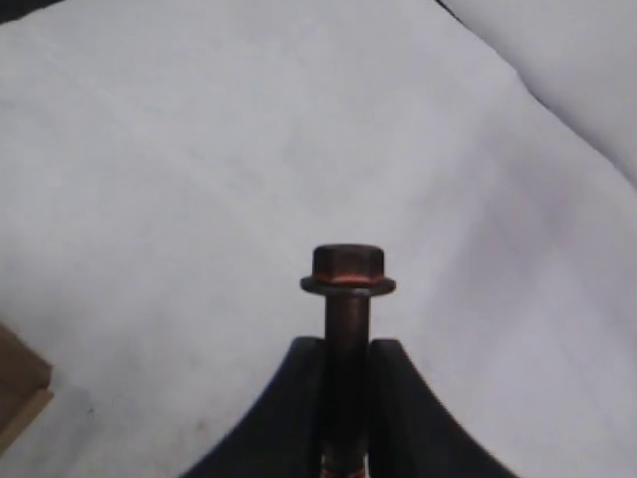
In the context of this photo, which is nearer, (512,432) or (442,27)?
(512,432)

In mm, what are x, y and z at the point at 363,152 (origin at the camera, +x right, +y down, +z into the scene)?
(37, -71, 465)

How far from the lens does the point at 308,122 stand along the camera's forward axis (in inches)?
17.78

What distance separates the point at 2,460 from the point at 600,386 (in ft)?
1.406

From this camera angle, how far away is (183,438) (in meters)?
0.314

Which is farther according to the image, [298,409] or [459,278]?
[459,278]

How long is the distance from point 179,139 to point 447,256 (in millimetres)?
226

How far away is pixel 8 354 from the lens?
0.875 feet

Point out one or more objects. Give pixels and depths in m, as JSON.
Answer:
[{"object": "rust-coloured bolt", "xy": [349, 274], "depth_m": 0.111}]

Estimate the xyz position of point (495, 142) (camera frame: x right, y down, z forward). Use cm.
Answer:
(17.4, -9.5, 55.1)

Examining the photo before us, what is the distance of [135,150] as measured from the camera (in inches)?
14.70

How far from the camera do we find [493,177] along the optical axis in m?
0.525

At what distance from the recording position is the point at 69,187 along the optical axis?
344 millimetres

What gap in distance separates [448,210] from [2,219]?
0.326 metres

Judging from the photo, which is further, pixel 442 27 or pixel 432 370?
pixel 442 27

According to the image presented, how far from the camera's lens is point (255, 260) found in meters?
0.378

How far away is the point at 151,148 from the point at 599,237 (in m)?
0.433

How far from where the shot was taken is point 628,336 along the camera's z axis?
51.5 cm
